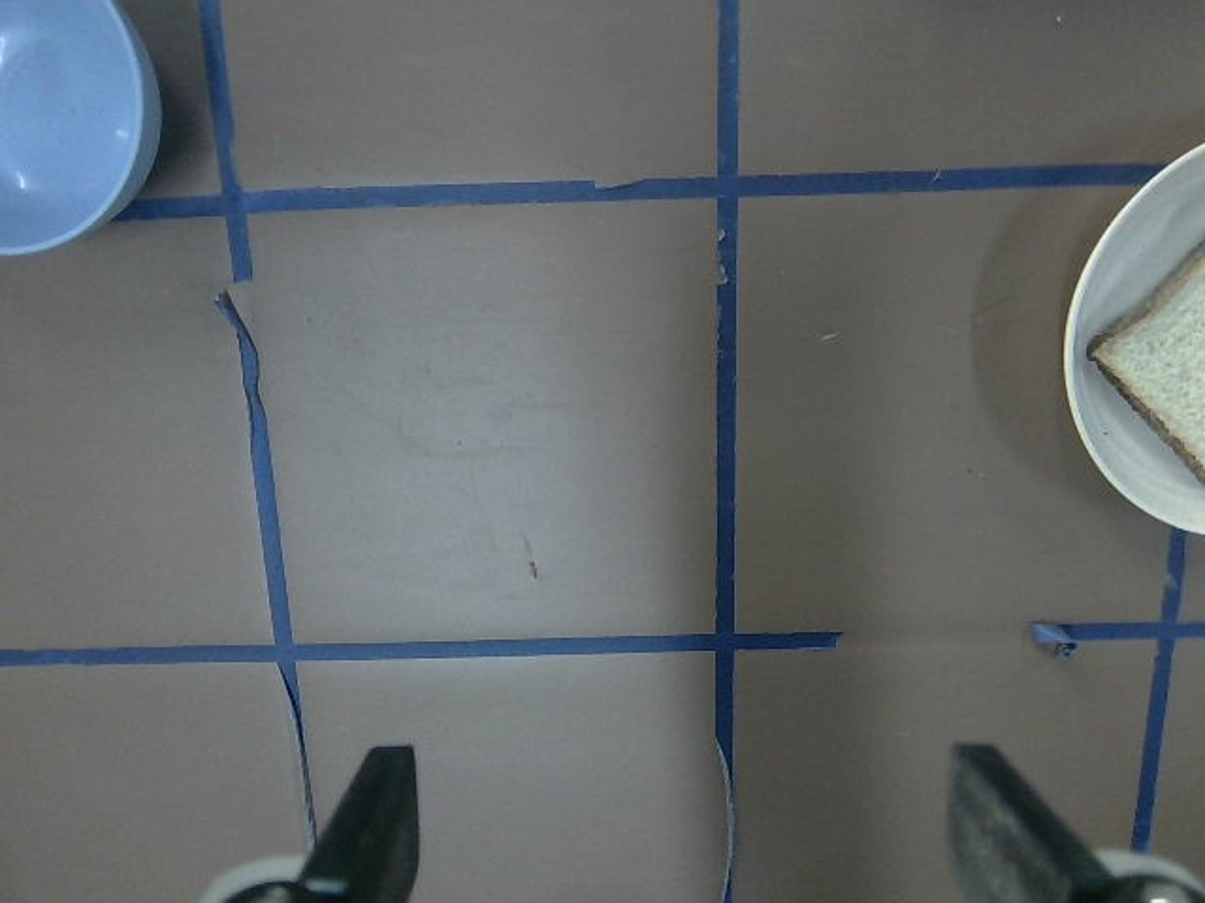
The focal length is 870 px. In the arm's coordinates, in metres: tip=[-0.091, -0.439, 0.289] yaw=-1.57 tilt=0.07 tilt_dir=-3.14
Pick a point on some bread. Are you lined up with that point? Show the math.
Bread: pixel (1153, 352)
Where the gripper would land: (635, 462)
Offset right in the picture ≈ 0.249 m
Offset up in the picture ≈ 0.054 m
Picture right, in the arm's axes = (cos(yaw), sin(yaw)) = (cos(-1.57), sin(-1.57)) = (0.001, -1.000)
Picture up, in the arm's axes = (-sin(yaw), cos(yaw)) = (1.000, 0.001)
Move = offset right * picture right + offset up * picture up = 0.249 * (0.001, -1.000) + 0.054 * (1.000, 0.001) = (0.054, -0.249) m
Target = tip + move = (-0.091, -0.439) + (0.054, -0.249) = (-0.037, -0.688) m
Length of the move = sqrt(0.054^2 + (-0.249)^2) = 0.255 m
Lined up (within 0.02 m)? 0.255 >= 0.02, so no
